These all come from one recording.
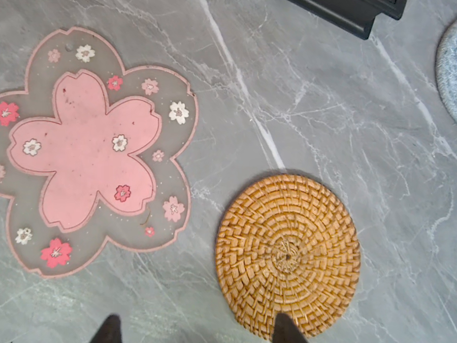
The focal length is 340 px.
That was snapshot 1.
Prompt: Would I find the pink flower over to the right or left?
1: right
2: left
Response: 2

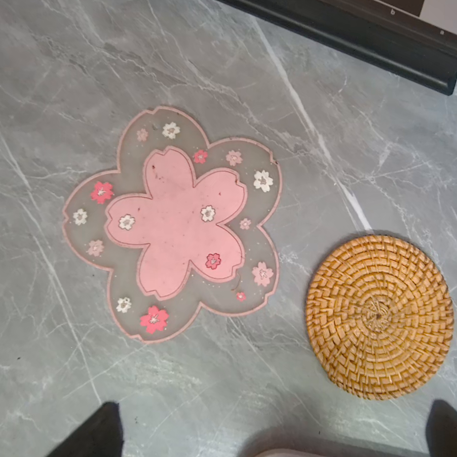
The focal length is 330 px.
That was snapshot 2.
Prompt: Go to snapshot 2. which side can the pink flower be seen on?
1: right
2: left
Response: 2

